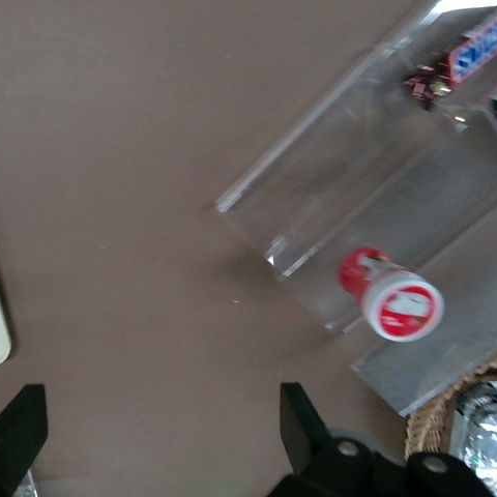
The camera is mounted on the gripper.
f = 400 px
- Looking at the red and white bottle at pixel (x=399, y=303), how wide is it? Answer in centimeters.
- Width-wise, the red and white bottle at pixel (x=399, y=303) comes in at 5.2 centimetres.
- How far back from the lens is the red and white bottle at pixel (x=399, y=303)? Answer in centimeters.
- The camera is separated from the red and white bottle at pixel (x=399, y=303) by 30.5 centimetres.
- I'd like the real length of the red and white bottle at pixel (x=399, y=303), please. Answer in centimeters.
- The real-world length of the red and white bottle at pixel (x=399, y=303) comes to approximately 9.2 centimetres.
